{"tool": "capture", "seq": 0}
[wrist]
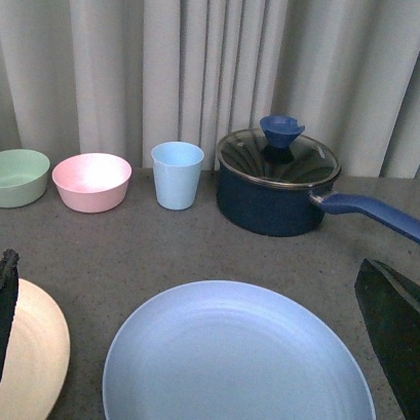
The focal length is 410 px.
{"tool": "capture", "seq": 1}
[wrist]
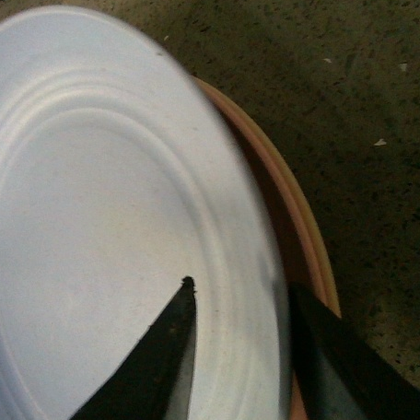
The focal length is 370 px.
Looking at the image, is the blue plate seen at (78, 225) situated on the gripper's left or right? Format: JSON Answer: {"value": "left"}
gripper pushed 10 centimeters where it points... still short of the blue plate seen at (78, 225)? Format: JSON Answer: {"value": false}
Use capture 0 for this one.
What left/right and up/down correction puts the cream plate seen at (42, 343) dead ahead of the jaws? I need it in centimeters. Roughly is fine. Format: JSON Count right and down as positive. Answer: {"right_cm": -11, "down_cm": 26}
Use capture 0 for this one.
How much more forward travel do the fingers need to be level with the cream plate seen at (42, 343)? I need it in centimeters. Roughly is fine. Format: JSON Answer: {"value_cm": 18}
